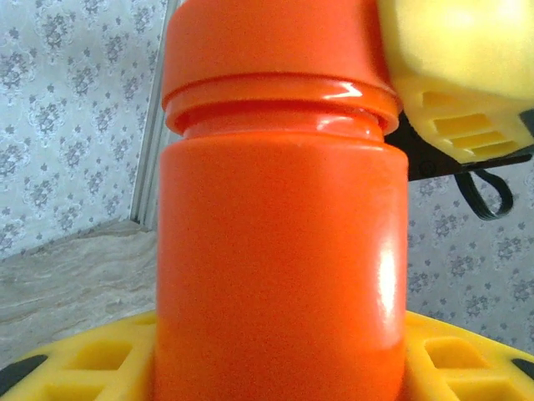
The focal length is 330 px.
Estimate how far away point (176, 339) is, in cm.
5.7
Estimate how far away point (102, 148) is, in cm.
64.5
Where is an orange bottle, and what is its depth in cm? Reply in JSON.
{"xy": [282, 251], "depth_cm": 5.1}
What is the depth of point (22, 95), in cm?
46.9
